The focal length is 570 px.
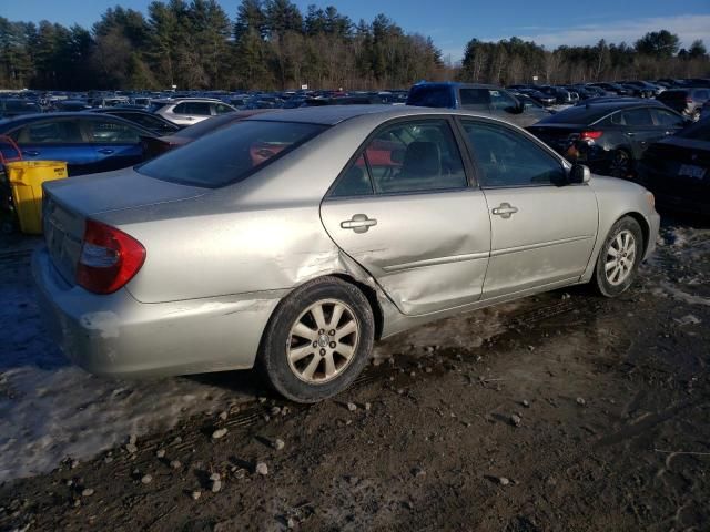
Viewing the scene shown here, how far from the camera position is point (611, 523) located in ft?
7.64

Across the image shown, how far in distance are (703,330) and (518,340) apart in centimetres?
140

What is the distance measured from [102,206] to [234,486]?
1.46 meters

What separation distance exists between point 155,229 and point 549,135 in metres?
8.81

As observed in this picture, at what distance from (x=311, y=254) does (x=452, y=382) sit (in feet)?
3.99

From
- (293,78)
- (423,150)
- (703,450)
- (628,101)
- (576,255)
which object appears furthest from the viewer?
(293,78)

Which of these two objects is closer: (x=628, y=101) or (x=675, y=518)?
(x=675, y=518)

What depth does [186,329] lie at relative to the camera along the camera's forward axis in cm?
268

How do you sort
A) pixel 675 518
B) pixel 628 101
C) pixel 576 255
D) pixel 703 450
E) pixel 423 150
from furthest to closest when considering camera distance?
1. pixel 628 101
2. pixel 576 255
3. pixel 423 150
4. pixel 703 450
5. pixel 675 518

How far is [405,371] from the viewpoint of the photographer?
3.57 metres

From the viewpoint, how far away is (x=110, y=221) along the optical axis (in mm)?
2627

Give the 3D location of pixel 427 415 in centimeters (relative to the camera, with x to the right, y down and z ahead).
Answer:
(39, 80, 309)

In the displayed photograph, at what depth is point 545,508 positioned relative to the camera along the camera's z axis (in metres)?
2.41

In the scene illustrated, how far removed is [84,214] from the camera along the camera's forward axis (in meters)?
2.74

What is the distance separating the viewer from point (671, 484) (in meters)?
2.57

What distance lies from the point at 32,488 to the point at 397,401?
181 centimetres

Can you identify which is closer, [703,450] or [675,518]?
[675,518]

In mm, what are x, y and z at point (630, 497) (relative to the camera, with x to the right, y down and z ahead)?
(1196, 1003, 2486)

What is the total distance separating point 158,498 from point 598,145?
923cm

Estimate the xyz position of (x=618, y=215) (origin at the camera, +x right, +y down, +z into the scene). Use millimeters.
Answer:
(2106, -404, 4582)

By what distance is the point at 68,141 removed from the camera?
27.3 feet

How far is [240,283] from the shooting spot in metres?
2.77
